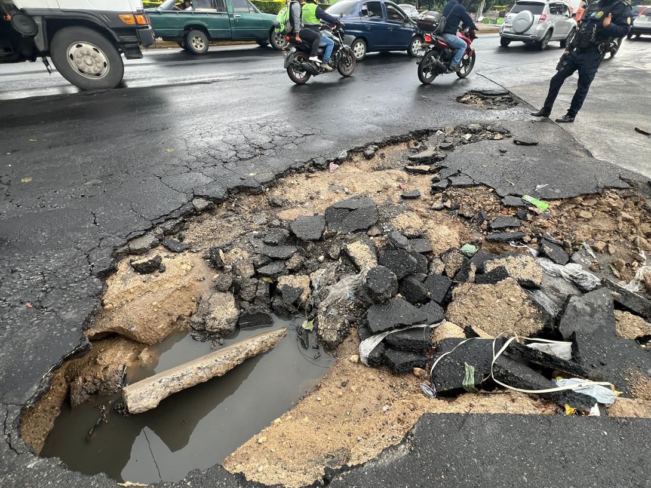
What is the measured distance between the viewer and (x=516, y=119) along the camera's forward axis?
561 centimetres

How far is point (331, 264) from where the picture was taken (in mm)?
2850

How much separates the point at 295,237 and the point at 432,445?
200cm

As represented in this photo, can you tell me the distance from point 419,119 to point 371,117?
77cm

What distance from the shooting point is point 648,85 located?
8.01 metres

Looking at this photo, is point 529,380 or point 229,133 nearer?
point 529,380

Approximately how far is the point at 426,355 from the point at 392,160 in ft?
9.30

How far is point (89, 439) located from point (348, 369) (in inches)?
57.7

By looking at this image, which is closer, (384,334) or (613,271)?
(384,334)

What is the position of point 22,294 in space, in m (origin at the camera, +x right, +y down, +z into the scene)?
(-1.95, 0.32, 2.38)

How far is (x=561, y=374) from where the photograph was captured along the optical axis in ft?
6.37

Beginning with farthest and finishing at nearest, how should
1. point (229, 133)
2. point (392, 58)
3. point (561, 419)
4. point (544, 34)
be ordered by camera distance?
point (544, 34) → point (392, 58) → point (229, 133) → point (561, 419)

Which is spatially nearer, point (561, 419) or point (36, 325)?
point (561, 419)

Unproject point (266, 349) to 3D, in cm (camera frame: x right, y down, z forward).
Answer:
(-40, 72, 244)

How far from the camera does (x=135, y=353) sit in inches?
93.7

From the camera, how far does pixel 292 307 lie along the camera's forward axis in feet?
8.66

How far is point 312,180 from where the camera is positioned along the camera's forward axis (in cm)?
393

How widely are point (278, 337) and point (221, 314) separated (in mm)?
430

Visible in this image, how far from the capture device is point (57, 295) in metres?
2.37

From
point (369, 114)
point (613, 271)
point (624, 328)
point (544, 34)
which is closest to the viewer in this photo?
point (624, 328)

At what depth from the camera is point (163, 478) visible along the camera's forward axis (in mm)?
1830

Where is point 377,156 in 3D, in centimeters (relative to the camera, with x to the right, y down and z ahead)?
(69, -113, 454)

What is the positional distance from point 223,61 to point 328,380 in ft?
35.2
